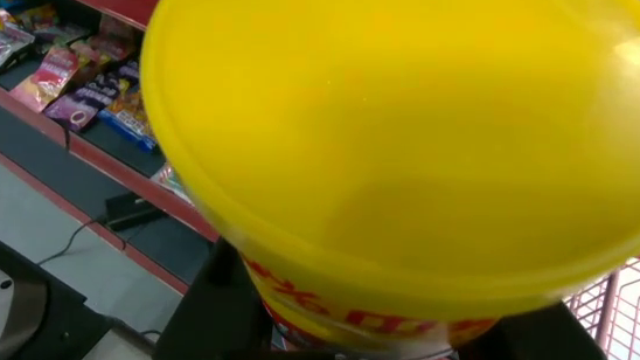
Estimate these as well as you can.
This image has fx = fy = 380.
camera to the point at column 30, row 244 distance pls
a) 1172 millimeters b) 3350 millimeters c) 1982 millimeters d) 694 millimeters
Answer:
a) 1172 millimeters
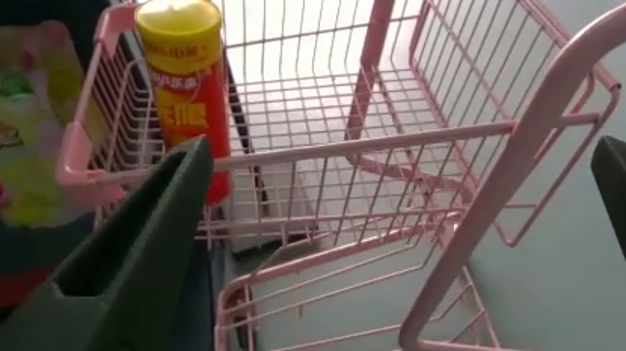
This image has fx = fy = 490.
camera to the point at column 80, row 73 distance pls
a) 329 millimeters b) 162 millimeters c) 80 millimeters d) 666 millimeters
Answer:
d) 666 millimeters
